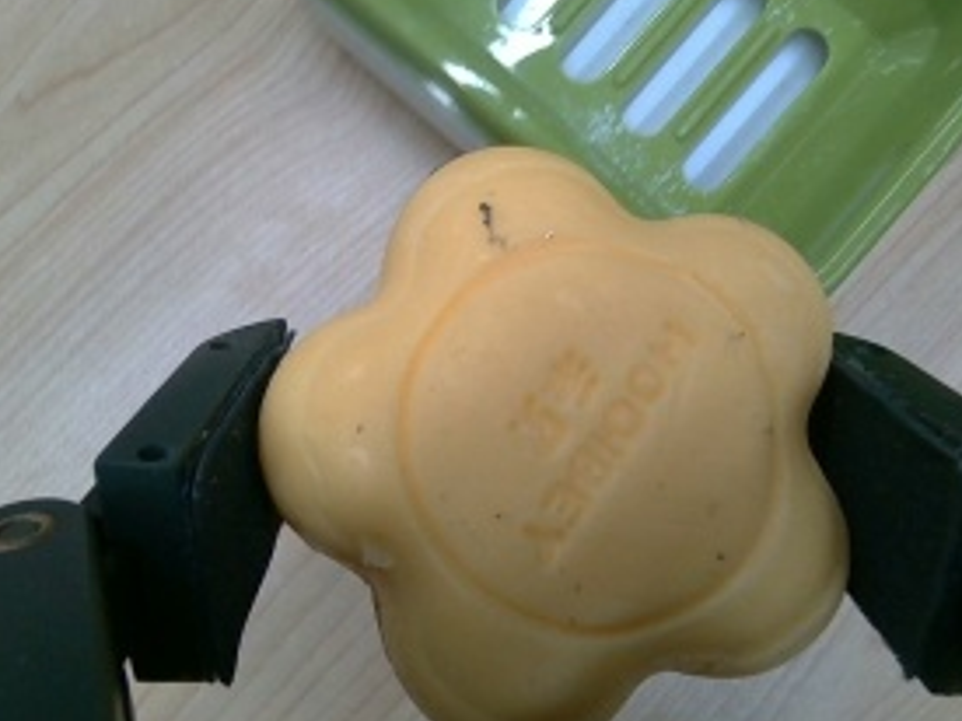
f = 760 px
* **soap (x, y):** (x=557, y=453)
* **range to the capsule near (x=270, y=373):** Not in this picture
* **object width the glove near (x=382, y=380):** Can't see any glove
